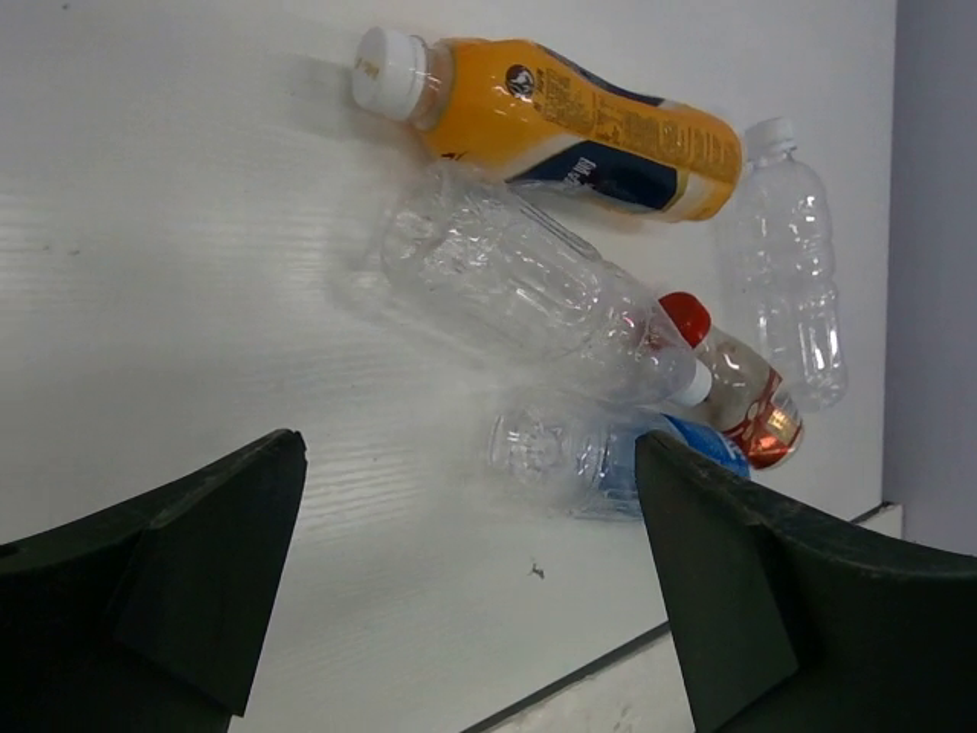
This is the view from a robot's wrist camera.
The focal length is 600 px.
### If the gripper drifted off the red-capped bottle seen at (748, 405) and ended up over the orange bottle seen at (510, 107), which way did it drift, left or right?
Left

### Splitting the image with a vertical line between the orange bottle seen at (510, 107) and the red-capped bottle seen at (748, 405), is the orange bottle seen at (510, 107) in the left or right part?
Left

